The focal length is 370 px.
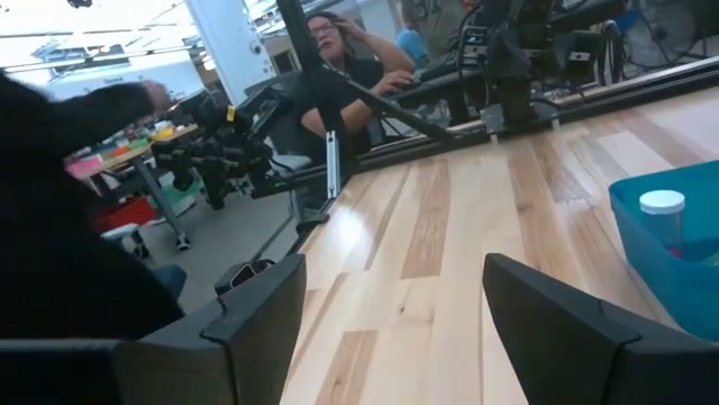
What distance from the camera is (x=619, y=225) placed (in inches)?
12.09

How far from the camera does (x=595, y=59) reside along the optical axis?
1.649 feet

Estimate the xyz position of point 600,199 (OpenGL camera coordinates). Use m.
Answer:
(0.271, 0.005, -0.412)

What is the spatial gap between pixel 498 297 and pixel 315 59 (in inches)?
28.12

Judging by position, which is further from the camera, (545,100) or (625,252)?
(545,100)

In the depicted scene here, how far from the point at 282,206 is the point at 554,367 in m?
3.233

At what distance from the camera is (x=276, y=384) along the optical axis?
8.3cm

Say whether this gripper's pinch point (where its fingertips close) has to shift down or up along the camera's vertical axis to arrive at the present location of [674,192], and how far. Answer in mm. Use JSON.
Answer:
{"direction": "up", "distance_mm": 27}

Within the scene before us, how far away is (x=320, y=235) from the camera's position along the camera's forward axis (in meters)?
0.588

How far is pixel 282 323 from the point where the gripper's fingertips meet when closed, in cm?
3.9

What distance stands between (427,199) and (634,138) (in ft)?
0.993

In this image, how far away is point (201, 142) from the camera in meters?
0.742

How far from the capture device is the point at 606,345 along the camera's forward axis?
2.38 inches

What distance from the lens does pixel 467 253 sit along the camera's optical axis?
410 millimetres

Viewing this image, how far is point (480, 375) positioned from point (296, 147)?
2.458 ft

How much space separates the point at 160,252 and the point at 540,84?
334.6cm

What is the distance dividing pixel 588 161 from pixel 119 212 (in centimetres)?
315.2

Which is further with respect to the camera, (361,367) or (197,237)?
(197,237)

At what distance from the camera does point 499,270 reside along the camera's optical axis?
9.6 cm

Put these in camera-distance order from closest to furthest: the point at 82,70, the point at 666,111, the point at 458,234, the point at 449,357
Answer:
the point at 449,357 < the point at 458,234 < the point at 666,111 < the point at 82,70

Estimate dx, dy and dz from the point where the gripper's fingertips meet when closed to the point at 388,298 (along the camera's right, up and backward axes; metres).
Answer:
(0.018, -0.081, -0.276)

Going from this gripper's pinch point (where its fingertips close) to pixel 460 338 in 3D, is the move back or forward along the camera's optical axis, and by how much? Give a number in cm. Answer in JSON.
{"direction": "forward", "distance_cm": 19.6}

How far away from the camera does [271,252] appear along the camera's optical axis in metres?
2.419

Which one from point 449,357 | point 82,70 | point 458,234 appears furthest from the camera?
point 82,70

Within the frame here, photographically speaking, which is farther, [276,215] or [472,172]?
[276,215]

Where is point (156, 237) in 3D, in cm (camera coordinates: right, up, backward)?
(-202.8, -33.5, -360.8)

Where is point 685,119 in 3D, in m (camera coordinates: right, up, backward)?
(0.461, 0.120, -0.514)
